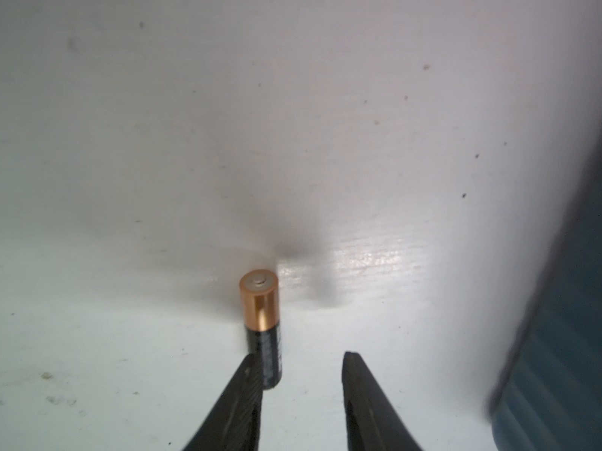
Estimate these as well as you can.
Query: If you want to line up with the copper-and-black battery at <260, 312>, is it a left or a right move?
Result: Left
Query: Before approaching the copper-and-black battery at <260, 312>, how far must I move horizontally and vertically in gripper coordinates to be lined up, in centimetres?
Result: 1.7 cm to the left; 2.0 cm up
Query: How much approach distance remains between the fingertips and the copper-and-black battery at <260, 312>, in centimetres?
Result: About 0.5 cm
